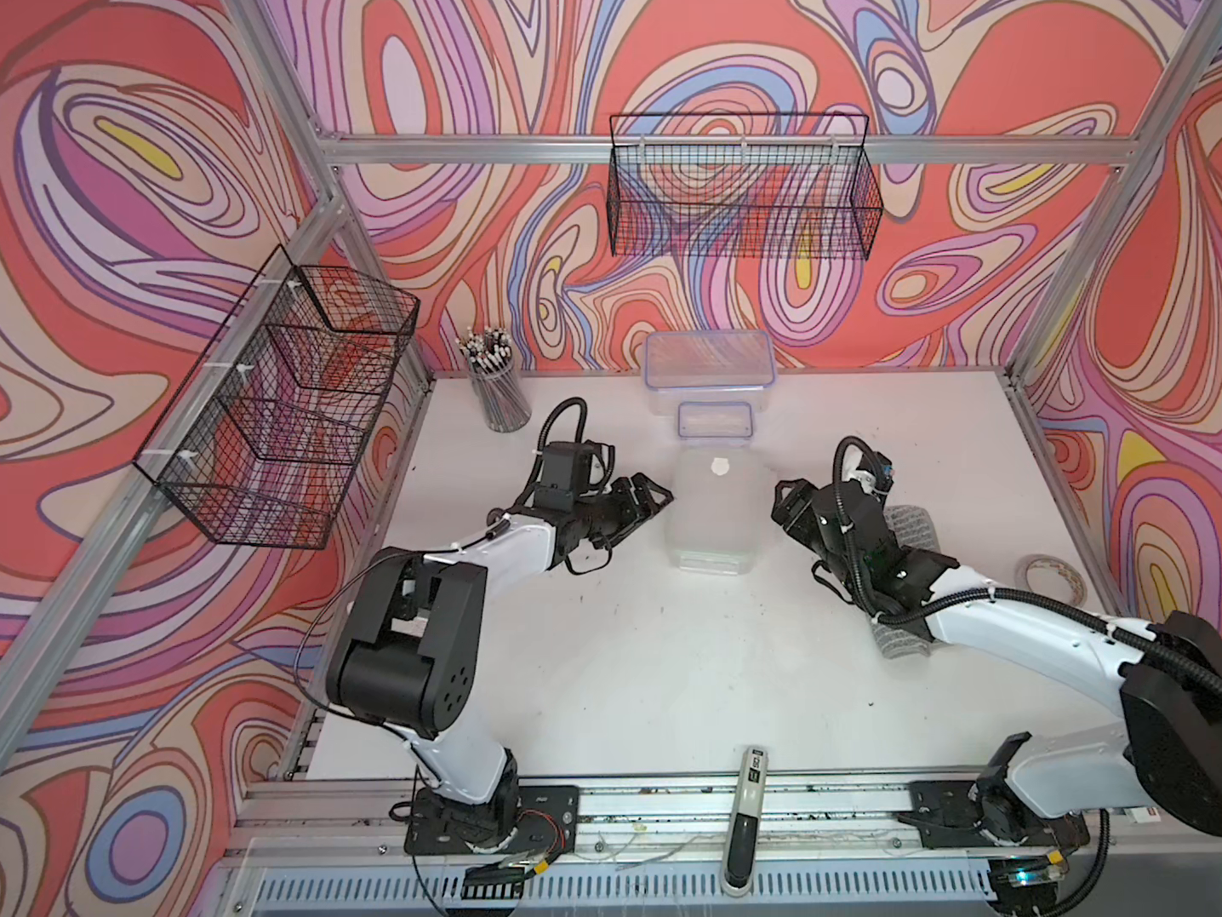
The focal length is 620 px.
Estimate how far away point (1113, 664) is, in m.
0.459
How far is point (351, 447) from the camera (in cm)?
72.1
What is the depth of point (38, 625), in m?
0.520
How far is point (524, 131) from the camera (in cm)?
91.1
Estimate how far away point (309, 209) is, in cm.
91.2
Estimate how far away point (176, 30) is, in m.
0.687
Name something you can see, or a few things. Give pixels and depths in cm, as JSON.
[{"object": "small clear box blue lid", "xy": [691, 419], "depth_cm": 113.6}, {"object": "mesh pen cup", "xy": [505, 405], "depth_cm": 109.2}, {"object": "aluminium frame rail", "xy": [607, 149], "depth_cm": 87.8}, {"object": "large clear box blue lid", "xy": [679, 367], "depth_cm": 126.2}]
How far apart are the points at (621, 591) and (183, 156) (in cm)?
75.0
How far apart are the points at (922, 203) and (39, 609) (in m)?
1.163
